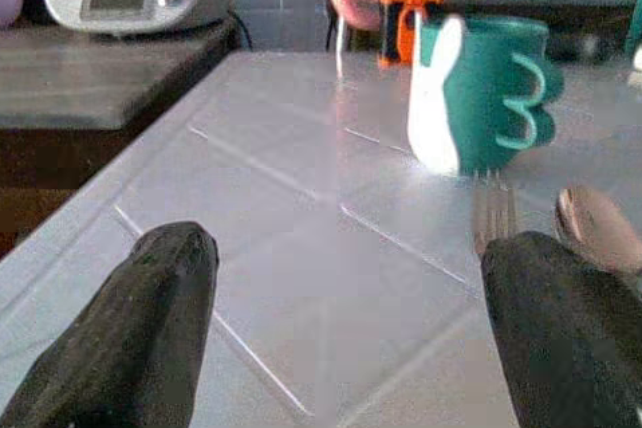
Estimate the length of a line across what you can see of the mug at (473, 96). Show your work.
True span ≈ 9.1 cm
Opposite edges: (410, 93), (553, 100)
Span in pixels = √((553 − 410)² + (100 − 93)²) = 143 px
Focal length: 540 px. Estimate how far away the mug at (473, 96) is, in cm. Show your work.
Distance from the camera = focal length × true span ÷ span in pixels = 540 × 9.1 ÷ 143 = 34.4 cm
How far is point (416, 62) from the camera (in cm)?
35.3
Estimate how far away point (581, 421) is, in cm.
6.8
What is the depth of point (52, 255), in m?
0.278
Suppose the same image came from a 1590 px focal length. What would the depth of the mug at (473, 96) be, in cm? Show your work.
Distance from the camera = focal length × true span ÷ span in pixels = 1590 × 9.1 ÷ 143 = 101.2 cm
